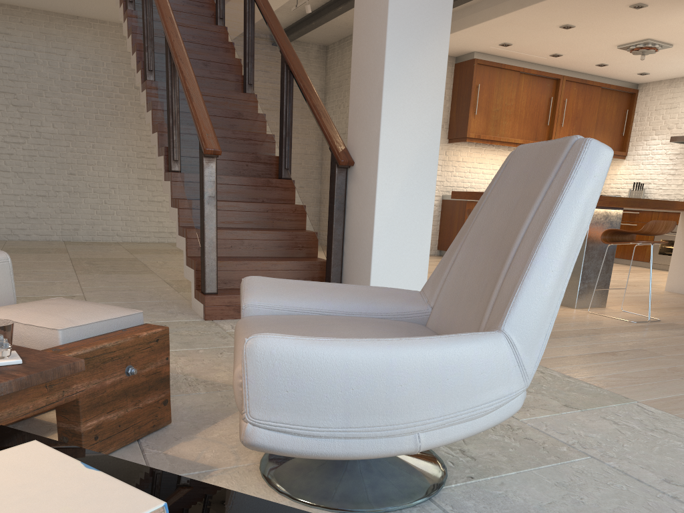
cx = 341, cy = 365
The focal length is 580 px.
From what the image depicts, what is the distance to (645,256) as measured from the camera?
8914 mm

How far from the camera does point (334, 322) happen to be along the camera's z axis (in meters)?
1.84

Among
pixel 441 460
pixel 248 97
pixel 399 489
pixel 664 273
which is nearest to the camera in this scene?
pixel 399 489

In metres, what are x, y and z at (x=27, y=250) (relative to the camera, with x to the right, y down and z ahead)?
(-3.74, -1.37, 6.92)

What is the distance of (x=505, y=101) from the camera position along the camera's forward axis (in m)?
8.42

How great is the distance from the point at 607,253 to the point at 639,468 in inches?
138

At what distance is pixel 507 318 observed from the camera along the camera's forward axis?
144 cm

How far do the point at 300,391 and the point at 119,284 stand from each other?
4.16 meters

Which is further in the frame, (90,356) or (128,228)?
(128,228)

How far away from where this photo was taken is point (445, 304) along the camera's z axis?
1878mm

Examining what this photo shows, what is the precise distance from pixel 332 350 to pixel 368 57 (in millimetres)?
3049

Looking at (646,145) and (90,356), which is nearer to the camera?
(90,356)

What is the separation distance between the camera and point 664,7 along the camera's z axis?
5.86 meters

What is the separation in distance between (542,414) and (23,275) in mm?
4616

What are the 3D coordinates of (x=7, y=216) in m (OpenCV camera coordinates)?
(-4.47, -1.99, 7.78)

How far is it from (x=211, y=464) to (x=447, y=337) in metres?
0.87

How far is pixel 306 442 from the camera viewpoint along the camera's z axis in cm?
123

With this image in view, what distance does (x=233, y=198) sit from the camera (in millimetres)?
4594

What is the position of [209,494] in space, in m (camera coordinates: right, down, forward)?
(-0.21, 0.21, 0.93)

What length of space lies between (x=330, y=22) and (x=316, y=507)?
7982 millimetres

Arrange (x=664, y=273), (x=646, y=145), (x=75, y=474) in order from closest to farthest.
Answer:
(x=75, y=474) → (x=664, y=273) → (x=646, y=145)

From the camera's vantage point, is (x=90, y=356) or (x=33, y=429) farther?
(x=33, y=429)

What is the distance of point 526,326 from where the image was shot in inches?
57.0
